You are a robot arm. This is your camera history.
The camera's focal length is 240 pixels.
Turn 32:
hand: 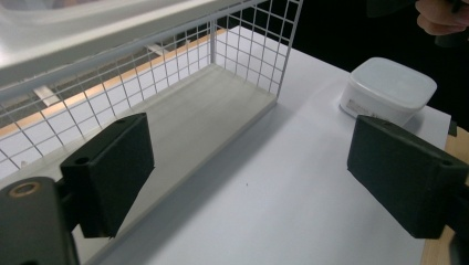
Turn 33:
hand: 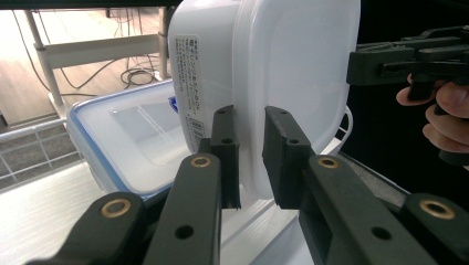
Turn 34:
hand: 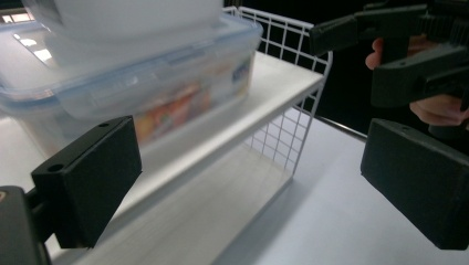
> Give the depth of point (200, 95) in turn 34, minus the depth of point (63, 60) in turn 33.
-117.2 centimetres
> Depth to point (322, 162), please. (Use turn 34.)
approx. 46.4 centimetres
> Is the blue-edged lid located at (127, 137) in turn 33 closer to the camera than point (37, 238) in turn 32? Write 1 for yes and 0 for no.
0
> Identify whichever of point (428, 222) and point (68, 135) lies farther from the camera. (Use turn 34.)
point (68, 135)
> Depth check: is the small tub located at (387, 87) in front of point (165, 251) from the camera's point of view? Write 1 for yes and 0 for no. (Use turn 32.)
0
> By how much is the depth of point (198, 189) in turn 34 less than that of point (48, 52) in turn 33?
92.5 centimetres
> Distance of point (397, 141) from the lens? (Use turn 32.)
approx. 7.9 centimetres
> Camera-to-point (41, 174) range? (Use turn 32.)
approx. 28.0 centimetres
